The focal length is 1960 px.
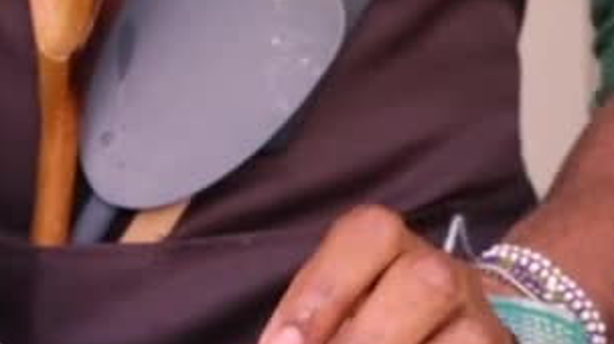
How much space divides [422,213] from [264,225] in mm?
85

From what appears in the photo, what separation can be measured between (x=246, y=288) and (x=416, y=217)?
11 cm

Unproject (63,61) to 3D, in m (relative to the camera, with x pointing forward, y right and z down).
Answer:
(0.89, -0.11, -0.05)

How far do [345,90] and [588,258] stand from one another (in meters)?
0.15

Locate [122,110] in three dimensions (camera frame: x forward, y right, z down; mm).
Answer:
(947, -89, -30)

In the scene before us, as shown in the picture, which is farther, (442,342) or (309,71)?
(309,71)

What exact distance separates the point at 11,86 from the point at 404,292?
0.28m

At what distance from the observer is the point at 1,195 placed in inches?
38.4

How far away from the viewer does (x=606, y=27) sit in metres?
1.13

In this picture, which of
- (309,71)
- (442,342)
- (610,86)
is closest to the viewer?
(442,342)

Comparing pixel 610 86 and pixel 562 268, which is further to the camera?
pixel 610 86

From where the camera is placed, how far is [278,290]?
3.07ft

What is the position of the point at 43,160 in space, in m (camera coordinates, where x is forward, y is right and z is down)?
(0.91, -0.12, -0.01)

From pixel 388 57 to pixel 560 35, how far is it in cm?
147

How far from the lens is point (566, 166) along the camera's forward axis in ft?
3.44

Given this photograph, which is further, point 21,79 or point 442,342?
point 21,79

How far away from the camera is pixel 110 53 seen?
96 cm

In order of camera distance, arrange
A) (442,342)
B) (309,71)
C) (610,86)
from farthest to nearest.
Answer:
(610,86), (309,71), (442,342)

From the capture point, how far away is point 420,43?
39.8 inches

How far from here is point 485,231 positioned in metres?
1.02

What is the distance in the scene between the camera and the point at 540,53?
2.45 meters

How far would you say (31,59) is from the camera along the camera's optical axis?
977 millimetres
